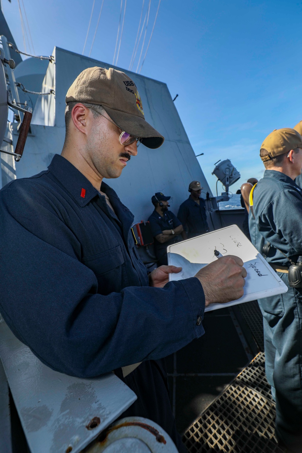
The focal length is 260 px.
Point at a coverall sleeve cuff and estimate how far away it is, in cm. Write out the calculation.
Pixel: (195, 302)
Opposite edges: (191, 277), (201, 335)
Size in pixels = sqrt((201 - 191)^2 + (335 - 277)^2) = 59 px
True size ≈ 12.2 cm
Depth = focal length * true size / size in pixels = 260 * 12.2 / 59 = 53.8 cm
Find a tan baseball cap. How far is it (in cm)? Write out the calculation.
Pixel: (115, 101)
Opposite edges: (81, 72), (163, 141)
Size in pixels = sqrt((163 - 81)^2 + (141 - 72)^2) = 107 px
True size ≈ 29.3 cm
Depth = focal length * true size / size in pixels = 260 * 29.3 / 107 = 71.2 cm
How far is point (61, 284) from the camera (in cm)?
45.5
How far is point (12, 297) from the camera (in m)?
0.448
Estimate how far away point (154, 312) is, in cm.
49.3
